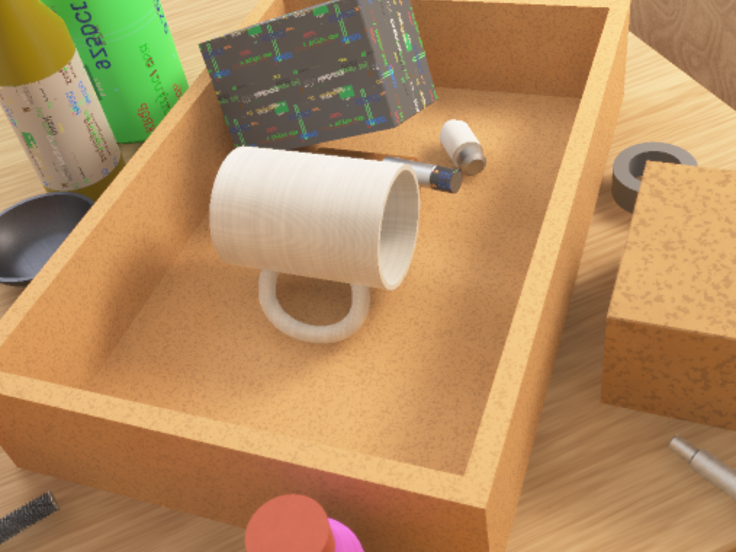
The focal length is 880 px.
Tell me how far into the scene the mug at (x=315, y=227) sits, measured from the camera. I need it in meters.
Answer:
Roughly 0.456m from the viewpoint.
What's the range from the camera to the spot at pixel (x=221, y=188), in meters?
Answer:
Close to 0.475m.
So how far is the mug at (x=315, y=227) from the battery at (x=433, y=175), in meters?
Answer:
Just about 0.088m.
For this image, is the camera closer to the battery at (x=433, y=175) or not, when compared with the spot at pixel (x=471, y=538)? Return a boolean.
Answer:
false
